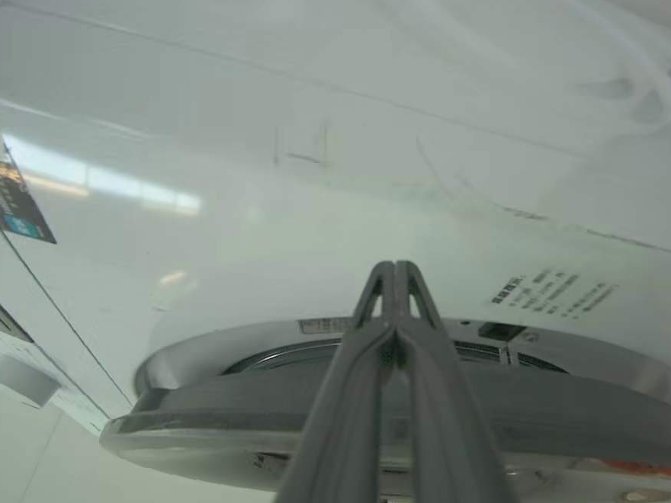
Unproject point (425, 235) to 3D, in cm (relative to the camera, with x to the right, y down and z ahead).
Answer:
(3.3, -0.6, 13.9)

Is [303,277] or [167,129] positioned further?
[303,277]

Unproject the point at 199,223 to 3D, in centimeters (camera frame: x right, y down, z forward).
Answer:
(-4.9, -1.0, 14.5)

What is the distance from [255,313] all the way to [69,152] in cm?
9.5

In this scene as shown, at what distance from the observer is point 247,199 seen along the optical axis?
5.42 inches

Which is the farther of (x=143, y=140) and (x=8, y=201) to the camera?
(x=8, y=201)

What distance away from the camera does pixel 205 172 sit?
0.133 metres

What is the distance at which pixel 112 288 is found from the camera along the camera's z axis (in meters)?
0.188

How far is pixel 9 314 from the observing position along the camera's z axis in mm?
230

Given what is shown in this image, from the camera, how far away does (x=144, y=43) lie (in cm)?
16.3

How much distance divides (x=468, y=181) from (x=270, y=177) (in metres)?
0.078

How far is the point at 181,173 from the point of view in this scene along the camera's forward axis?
13.5 cm

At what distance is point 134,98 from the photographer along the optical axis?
0.141 m

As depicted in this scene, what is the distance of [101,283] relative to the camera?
18.5 cm

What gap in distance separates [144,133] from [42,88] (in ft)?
0.126

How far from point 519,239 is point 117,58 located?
0.167 m

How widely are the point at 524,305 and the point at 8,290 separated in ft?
0.834

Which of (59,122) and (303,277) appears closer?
(59,122)

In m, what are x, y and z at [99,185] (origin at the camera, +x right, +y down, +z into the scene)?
(-0.081, -0.023, 0.142)

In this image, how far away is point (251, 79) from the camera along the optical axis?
16.2 centimetres

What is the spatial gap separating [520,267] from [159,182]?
0.456 feet
